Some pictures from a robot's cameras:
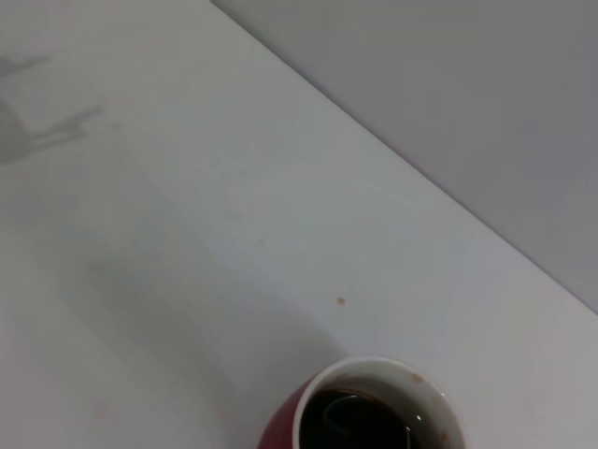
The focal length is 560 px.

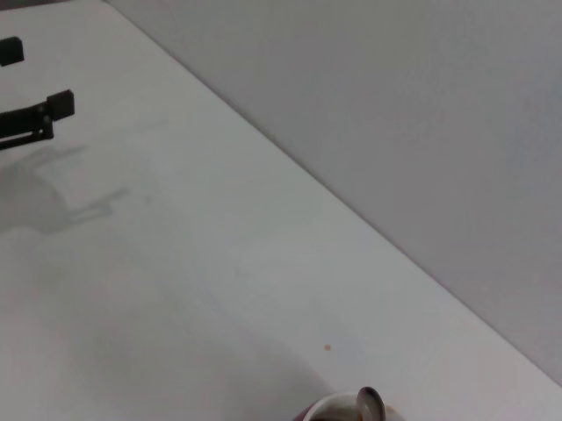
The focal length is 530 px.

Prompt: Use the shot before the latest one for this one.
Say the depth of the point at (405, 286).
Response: Approx. 40.3 cm

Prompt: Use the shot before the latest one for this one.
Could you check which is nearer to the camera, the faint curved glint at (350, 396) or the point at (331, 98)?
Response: The faint curved glint at (350, 396)

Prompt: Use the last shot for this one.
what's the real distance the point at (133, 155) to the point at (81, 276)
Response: Approx. 15.4 cm

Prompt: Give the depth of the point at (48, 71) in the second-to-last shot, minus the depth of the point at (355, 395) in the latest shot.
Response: 12.4 cm

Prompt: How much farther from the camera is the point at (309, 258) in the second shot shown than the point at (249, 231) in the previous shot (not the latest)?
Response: 10.7 cm

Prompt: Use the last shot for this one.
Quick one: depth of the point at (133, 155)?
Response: Approx. 53.7 cm

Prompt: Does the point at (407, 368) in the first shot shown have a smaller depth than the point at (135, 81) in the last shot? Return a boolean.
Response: True

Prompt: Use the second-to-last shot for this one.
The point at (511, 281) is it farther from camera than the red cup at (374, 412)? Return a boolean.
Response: True

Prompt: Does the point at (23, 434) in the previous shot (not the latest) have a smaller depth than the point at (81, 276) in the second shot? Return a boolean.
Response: True

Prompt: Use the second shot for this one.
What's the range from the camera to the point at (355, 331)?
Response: Approx. 46.3 cm

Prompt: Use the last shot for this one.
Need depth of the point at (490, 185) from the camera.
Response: Approx. 43.3 cm

